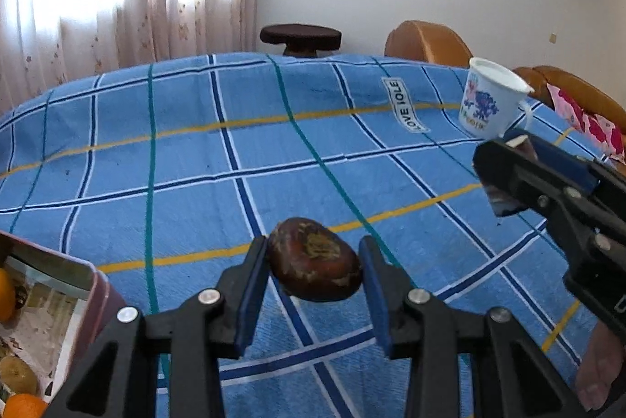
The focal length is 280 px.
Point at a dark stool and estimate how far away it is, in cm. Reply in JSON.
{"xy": [303, 40], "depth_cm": 178.5}
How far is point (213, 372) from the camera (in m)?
0.052
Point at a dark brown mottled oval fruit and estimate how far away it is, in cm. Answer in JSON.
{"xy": [313, 263], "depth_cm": 10.1}
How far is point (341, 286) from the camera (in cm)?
9.9
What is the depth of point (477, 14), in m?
1.875
